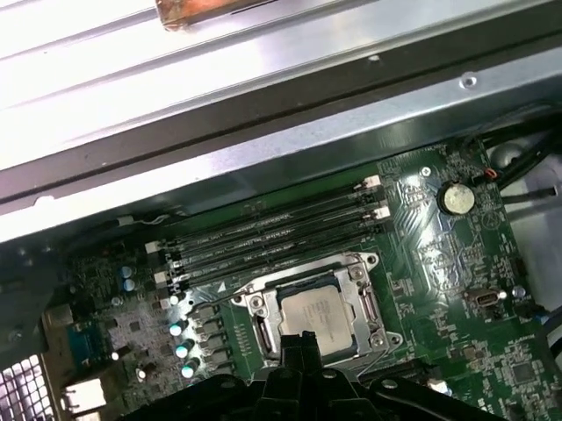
distance from camera to the cpu cover seen at column 362, row 303 in mm?

228 millimeters

The point at column 89, row 258: more than 600 millimeters from the lens or not?

no

What depth does the camera see the point at column 284, row 278 at in mm?

235 millimeters

If you measured from the camera, would the point at column 551, row 167 or the point at column 133, row 174 be closer?

the point at column 133, row 174

Can you see whether the point at column 516, row 105 or the point at column 189, row 47 is farther from the camera?

the point at column 189, row 47

Estimate how far from the lens the point at column 124, row 97 is. Report lengths in mm.

268 millimeters

Measure the point at column 89, row 258 to the cpu cover seen at column 362, row 303, straight line. Report lengths in mm.

190 millimeters

